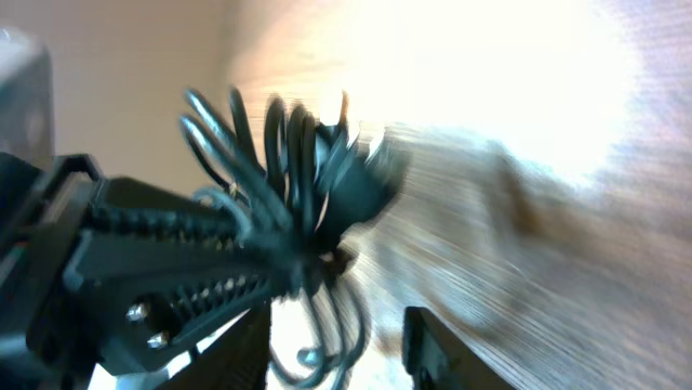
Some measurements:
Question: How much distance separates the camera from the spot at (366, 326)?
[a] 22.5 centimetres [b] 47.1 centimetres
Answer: [a]

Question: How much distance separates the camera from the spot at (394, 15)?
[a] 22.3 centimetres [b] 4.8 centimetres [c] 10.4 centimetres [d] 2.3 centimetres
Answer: [a]

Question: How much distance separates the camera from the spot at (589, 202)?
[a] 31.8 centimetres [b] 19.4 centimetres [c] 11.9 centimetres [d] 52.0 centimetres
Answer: [c]

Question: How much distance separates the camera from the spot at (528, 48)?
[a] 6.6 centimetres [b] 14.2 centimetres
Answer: [b]

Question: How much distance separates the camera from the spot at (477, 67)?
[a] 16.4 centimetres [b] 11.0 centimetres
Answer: [a]

